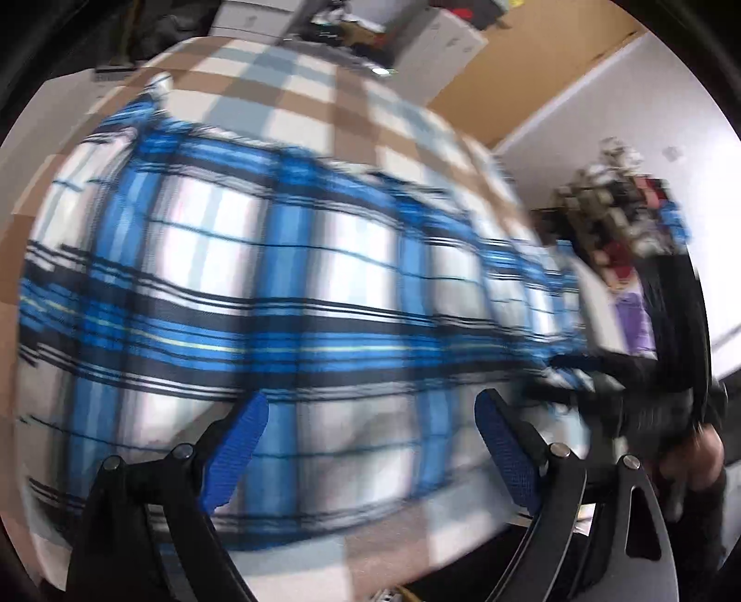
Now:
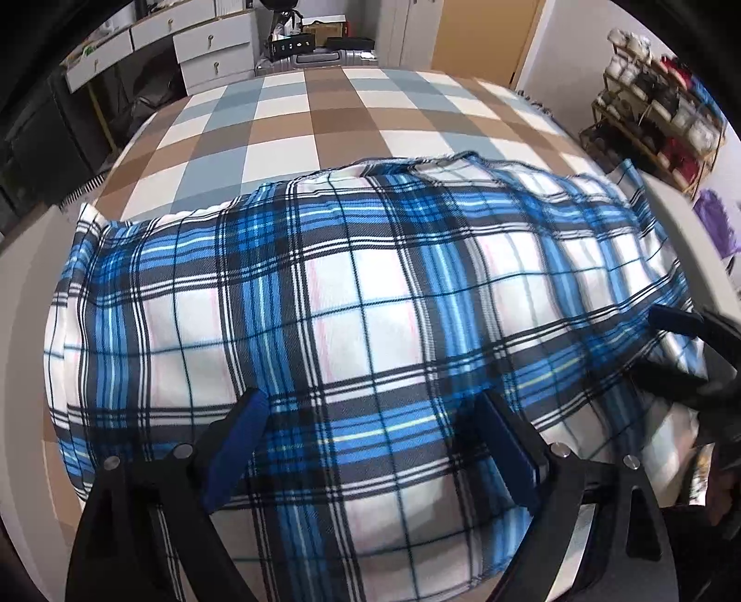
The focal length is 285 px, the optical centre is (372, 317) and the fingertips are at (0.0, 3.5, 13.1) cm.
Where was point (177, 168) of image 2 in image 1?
[209, 96]
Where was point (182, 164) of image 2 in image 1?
[214, 95]
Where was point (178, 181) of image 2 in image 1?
[208, 107]
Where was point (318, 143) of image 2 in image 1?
[331, 135]
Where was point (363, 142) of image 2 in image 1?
[364, 150]
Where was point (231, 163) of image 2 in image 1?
[257, 115]
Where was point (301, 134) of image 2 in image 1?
[320, 119]
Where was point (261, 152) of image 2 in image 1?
[286, 121]
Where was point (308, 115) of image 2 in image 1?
[331, 106]
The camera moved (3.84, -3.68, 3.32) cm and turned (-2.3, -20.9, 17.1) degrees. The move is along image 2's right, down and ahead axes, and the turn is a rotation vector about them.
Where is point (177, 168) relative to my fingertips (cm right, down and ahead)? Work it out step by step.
Match in image 1: (209, 96)
Lens distortion: too large to triangulate
Depth ≈ 19.2 cm
Right of the camera ≈ -18.3 cm
Down from the camera ≈ -14.0 cm
Offset = (right, down, depth) - fingertips = (-18.3, -14.0, 19.2) - (0.0, 3.5, 13.1) = (-18.3, -17.5, 6.1) cm
Between the fingers? no
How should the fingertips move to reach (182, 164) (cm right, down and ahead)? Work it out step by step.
Match in image 1: (214, 95)
Lens distortion: too large to triangulate
Depth ≈ 19.4 cm
Right of the camera ≈ -17.8 cm
Down from the camera ≈ -14.4 cm
Offset = (right, down, depth) - fingertips = (-17.8, -14.4, 19.4) - (0.0, 3.5, 13.1) = (-17.8, -17.9, 6.3) cm
Between the fingers? no
